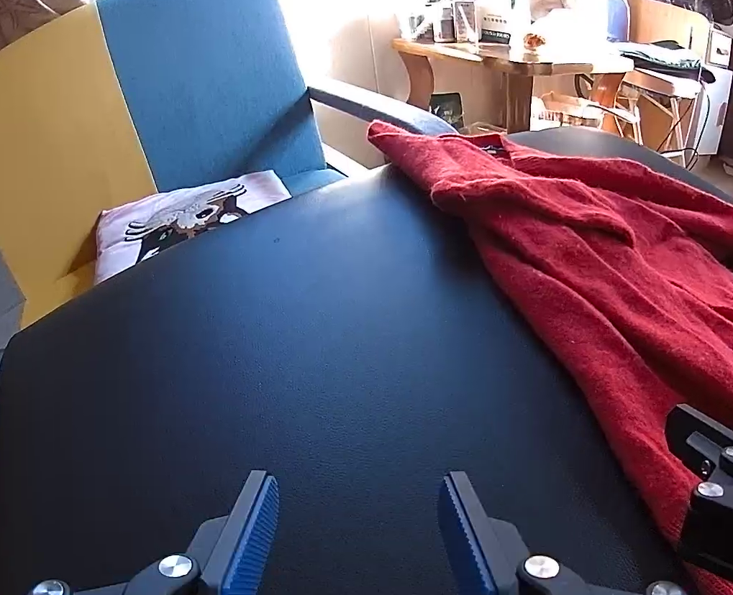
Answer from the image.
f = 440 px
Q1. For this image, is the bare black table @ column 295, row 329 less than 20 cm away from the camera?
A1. no

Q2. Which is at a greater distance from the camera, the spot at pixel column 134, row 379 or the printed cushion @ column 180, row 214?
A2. the printed cushion @ column 180, row 214

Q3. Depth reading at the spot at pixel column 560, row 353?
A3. roughly 23.6 cm

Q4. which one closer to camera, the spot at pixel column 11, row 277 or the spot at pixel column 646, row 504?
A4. the spot at pixel column 646, row 504

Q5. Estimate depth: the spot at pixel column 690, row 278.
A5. roughly 26.9 cm

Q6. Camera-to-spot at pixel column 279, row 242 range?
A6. roughly 36.4 cm

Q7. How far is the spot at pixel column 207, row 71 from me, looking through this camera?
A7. roughly 76.1 cm

